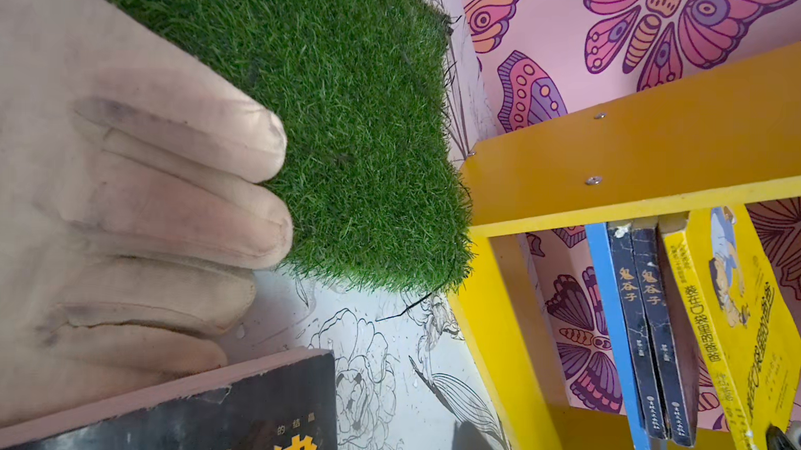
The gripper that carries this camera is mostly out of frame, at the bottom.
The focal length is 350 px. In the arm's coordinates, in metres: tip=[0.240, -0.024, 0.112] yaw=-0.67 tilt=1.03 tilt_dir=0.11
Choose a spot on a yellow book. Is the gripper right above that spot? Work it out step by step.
Yellow book: at (739, 311)
Where the gripper would land: (225, 402)
Error right in the image ~ 0.307 m
Error up in the image ~ 0.030 m
Image right, in the arm's axes = (cos(yaw), sin(yaw)) = (cos(-0.67), sin(-0.67)) = (0.784, -0.621)
Image up, in the arm's axes = (-sin(yaw), cos(yaw)) = (0.621, 0.784)
Move = error right * image right + error up * image up = 0.307 * (0.784, -0.621) + 0.030 * (0.621, 0.784) = (0.259, -0.167) m
New position = tip + move = (0.240, -0.024) + (0.259, -0.167) = (0.499, -0.191) m
Distance to move = sqrt(0.259**2 + (-0.167)**2) = 0.308 m
Lined up (within 0.02 m)? 0.308 >= 0.02, so no
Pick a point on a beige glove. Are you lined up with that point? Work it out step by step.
Beige glove: at (76, 157)
Where the gripper would land: (225, 402)
Error right in the image ~ -0.054 m
Error up in the image ~ 0.080 m
Image right, in the arm's axes = (cos(yaw), sin(yaw)) = (cos(-0.67), sin(-0.67)) = (0.784, -0.621)
Image up, in the arm's axes = (-sin(yaw), cos(yaw)) = (0.621, 0.784)
Move = error right * image right + error up * image up = -0.054 * (0.784, -0.621) + 0.080 * (0.621, 0.784) = (0.007, 0.096) m
New position = tip + move = (0.240, -0.024) + (0.007, 0.096) = (0.247, 0.072) m
Distance to move = sqrt(0.007**2 + 0.096**2) = 0.096 m
Lined up (within 0.02 m)? 0.096 >= 0.02, so no
